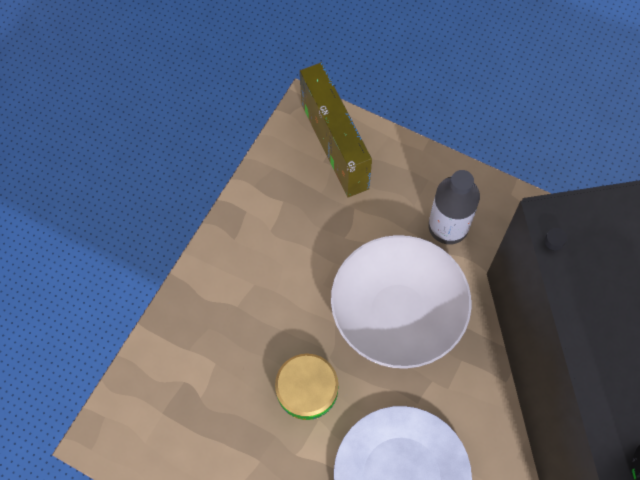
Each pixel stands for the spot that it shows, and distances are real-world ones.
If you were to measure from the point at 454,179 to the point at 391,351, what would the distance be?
0.830 feet

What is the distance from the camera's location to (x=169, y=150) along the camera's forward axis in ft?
7.132

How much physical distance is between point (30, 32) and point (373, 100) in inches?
37.37

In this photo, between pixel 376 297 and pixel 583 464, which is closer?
pixel 583 464

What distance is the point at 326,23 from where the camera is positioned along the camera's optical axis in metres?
2.322

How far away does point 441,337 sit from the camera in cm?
118.9

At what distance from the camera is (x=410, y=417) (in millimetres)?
1147

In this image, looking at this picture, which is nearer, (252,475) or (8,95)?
(252,475)

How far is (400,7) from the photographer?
2.340 metres

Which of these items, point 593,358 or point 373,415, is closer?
point 593,358

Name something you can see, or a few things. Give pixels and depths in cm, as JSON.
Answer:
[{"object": "can", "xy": [306, 386], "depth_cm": 114.6}, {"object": "bottle", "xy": [454, 208], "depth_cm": 116.2}]

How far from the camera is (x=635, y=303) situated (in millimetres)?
966

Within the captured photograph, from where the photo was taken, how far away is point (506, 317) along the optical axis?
3.829 ft

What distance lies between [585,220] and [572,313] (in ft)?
0.387

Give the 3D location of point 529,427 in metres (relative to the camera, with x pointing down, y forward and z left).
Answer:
(0.248, 1.135, -0.277)

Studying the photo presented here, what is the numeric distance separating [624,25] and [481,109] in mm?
479

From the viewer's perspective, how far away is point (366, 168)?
123.0 cm

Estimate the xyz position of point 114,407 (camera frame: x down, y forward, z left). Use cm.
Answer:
(22.9, 117.3, 28.1)
